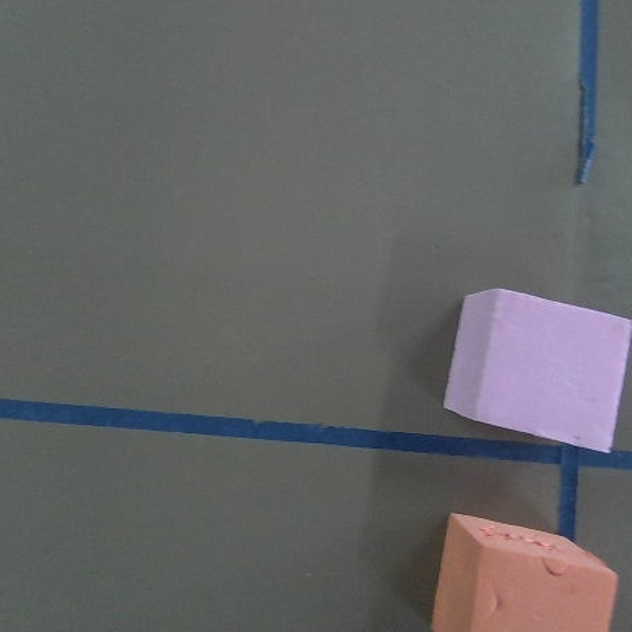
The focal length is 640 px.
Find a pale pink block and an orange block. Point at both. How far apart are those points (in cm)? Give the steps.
Pale pink block: at (536, 368), depth ~ 27.8 cm
Orange block: at (509, 577), depth ~ 26.5 cm
Gap across the image ~ 8.6 cm
Depth gap = 27.8 - 26.5 = 1.3 cm
Straight-line distance = sqrt(gap across the image**2 + depth gap**2) = sqrt(8.6**2 + 1.3**2) = 8.7 cm
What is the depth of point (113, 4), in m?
0.33
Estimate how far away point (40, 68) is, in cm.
32.4
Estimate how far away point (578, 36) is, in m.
0.35
